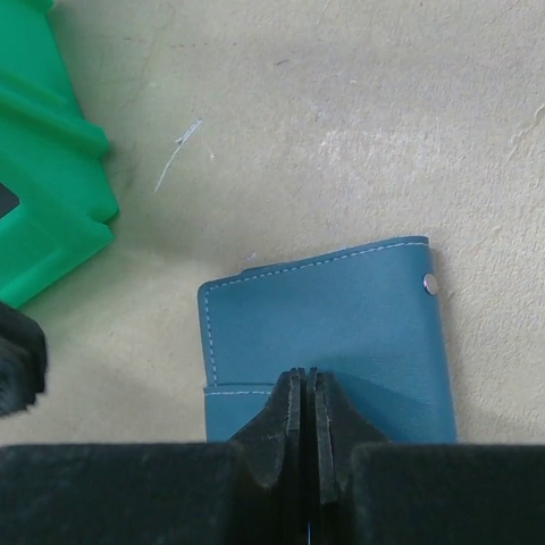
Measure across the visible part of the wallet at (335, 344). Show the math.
Actual size ≈ 8.1 cm
Opposite edges: (203, 353), (443, 338)
Size in pixels = √((443 - 203)² + (353 - 338)²) = 240 px
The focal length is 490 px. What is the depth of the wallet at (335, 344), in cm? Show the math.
Depth = focal length × actual size / size in pixels = 490 × 8.1 / 240 = 16.5 cm
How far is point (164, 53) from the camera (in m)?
0.22
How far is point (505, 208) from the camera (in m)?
0.15
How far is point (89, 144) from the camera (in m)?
0.21
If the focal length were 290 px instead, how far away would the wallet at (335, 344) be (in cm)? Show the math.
Depth = focal length × actual size / size in pixels = 290 × 8.1 / 240 = 9.8 cm
